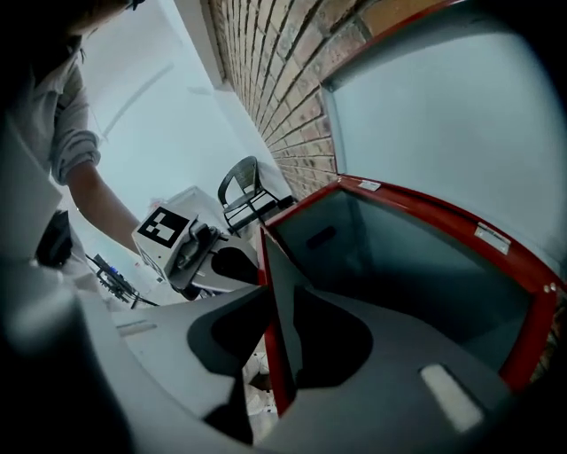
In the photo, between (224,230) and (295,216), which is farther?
(224,230)

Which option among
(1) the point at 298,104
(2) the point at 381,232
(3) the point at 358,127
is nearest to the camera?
(3) the point at 358,127

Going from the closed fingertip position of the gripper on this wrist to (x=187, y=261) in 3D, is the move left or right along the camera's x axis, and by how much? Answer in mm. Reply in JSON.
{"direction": "left", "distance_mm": 114}

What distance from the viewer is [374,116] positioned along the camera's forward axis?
0.465 ft

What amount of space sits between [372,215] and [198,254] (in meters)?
0.297

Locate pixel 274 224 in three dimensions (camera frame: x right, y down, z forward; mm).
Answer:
(-17, 4, 244)

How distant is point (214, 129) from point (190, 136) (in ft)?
0.898

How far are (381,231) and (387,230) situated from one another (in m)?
0.020

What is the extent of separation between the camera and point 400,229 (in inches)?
6.71

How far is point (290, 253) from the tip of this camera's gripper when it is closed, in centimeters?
18.5

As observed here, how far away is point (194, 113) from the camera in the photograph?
0.963 m

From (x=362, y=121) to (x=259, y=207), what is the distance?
155.3 centimetres

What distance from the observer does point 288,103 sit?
0.370 m

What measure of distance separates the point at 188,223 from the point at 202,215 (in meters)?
1.578

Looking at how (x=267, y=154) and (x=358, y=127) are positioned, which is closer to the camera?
(x=358, y=127)

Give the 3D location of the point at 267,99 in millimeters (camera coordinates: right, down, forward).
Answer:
(-76, -569, 488)

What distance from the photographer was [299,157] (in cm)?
60.9

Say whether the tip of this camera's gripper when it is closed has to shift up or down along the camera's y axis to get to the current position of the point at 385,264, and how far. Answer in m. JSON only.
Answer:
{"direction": "down", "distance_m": 0.044}

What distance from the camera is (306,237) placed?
0.948 ft

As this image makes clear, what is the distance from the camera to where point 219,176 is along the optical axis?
4.256ft

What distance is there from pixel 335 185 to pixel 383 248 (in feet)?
0.551

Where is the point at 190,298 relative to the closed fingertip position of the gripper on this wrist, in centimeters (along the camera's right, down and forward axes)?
(-12.3, 5.4, 4.4)

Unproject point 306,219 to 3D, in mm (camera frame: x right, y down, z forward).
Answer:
(46, -6, 267)

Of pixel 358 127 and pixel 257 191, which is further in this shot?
pixel 257 191

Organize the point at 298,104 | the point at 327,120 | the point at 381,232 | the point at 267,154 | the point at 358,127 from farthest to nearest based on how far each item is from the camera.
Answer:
the point at 267,154 → the point at 298,104 → the point at 327,120 → the point at 381,232 → the point at 358,127

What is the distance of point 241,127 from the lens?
1.095 metres

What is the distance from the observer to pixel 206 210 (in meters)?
1.461
